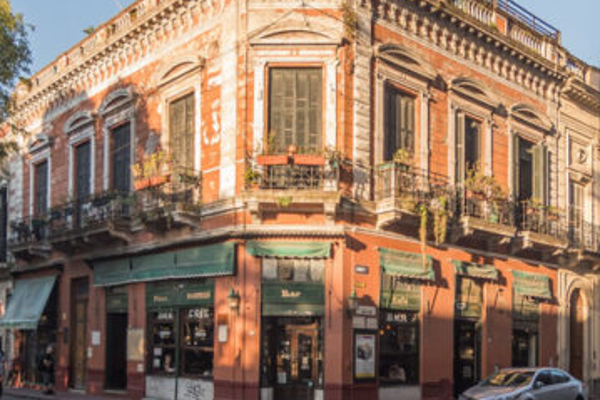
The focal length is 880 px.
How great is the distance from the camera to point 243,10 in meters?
21.3

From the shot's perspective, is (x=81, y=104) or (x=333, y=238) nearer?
(x=333, y=238)

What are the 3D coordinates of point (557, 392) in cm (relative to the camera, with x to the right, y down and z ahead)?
(610, 454, 2100)

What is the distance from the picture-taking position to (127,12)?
26.6m

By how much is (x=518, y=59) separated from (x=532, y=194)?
13.8ft

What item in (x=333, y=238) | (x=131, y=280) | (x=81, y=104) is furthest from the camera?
(x=81, y=104)

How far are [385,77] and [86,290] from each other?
40.3 feet

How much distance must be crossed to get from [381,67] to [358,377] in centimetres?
752

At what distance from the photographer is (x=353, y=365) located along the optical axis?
2046 cm

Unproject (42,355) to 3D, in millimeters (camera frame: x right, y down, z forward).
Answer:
(-8500, 5114, 29606)

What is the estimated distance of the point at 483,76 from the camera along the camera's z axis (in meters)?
25.4

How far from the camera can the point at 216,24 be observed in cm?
2227

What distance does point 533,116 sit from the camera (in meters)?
27.3

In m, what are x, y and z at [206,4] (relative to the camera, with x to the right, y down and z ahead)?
(-2.43, -5.08, 22.65)

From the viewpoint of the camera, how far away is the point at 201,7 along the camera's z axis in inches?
901

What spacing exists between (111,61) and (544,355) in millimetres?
16150

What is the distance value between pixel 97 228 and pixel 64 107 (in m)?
6.89

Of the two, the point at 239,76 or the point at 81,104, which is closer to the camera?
the point at 239,76

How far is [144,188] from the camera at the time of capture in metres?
23.4

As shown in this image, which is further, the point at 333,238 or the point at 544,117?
the point at 544,117

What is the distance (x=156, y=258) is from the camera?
23.7 m

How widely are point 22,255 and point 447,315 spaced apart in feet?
52.4

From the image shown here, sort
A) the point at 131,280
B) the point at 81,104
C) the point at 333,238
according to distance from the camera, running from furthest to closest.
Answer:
the point at 81,104
the point at 131,280
the point at 333,238
